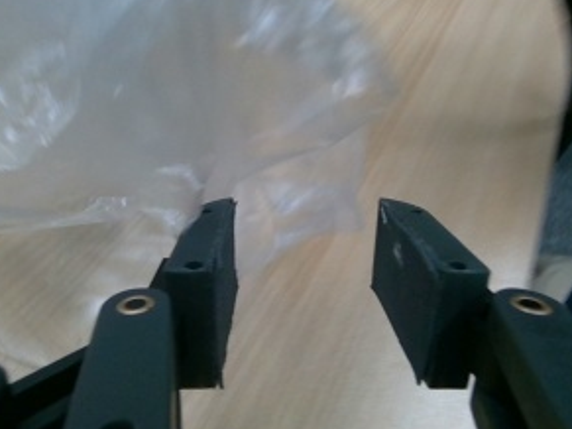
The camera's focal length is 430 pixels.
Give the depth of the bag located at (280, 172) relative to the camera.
It's roughly 23cm from the lens.
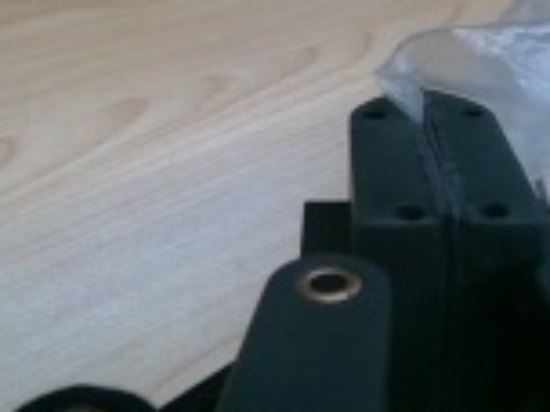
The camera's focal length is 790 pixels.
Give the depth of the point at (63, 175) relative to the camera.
It's roughly 27cm from the lens.
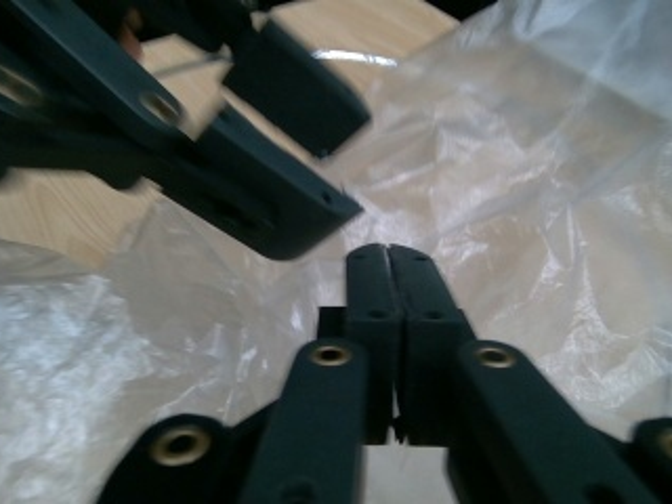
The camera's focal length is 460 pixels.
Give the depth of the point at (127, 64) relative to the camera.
It's roughly 8cm from the lens.
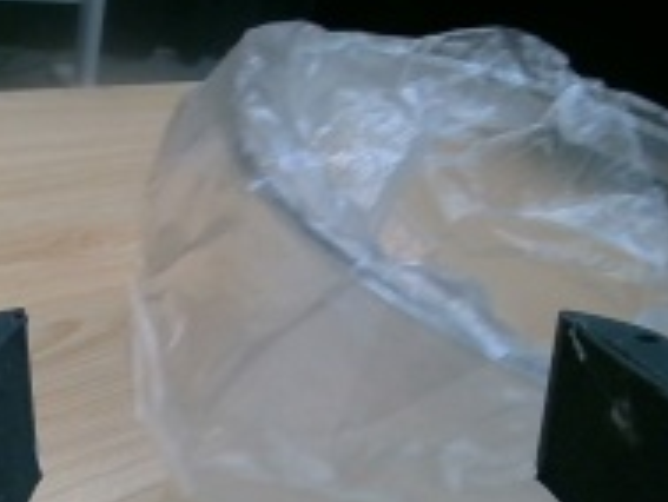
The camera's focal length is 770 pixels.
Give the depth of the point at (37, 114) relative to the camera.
It's roughly 49cm from the lens.
